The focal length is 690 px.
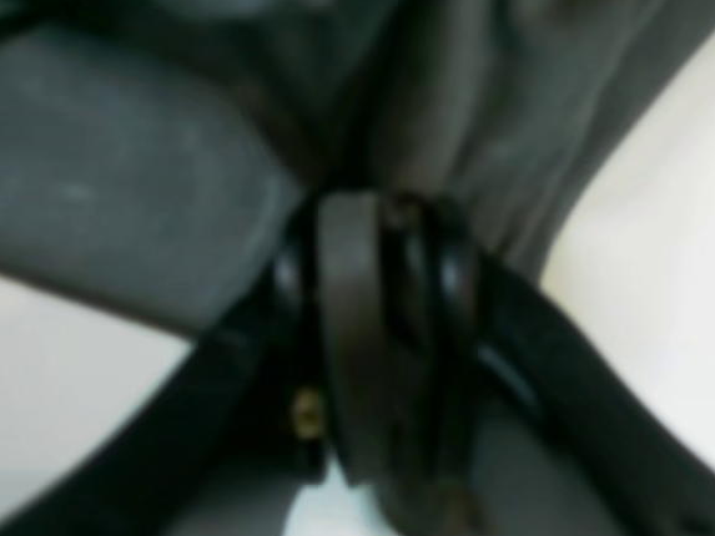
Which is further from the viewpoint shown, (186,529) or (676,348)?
(676,348)

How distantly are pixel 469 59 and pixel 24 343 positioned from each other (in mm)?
90

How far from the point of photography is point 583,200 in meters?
0.117

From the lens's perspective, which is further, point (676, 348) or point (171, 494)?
point (676, 348)

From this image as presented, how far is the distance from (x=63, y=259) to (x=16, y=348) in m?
0.019

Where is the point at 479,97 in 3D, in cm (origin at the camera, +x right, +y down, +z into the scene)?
(2.1, -2.8, 11.4)

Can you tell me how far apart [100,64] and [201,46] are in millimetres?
17

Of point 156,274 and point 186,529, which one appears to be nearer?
point 186,529

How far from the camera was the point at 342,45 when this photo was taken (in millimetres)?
116

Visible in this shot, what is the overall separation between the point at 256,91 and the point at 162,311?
1.58 inches

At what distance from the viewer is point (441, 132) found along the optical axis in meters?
0.112

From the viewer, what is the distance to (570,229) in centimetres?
11.8

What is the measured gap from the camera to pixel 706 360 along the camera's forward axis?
0.116 metres

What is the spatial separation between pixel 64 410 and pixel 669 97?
0.388 ft

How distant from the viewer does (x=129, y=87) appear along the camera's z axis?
120 millimetres

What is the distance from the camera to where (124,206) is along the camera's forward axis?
0.387 feet

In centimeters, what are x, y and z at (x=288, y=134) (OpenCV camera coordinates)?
(-1.1, -2.2, 11.7)

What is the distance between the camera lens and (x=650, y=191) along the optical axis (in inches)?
4.61

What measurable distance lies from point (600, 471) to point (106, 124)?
0.318 feet

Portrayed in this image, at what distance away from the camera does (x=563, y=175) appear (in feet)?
0.368

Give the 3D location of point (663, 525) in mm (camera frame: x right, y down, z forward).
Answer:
(25, 21, 54)
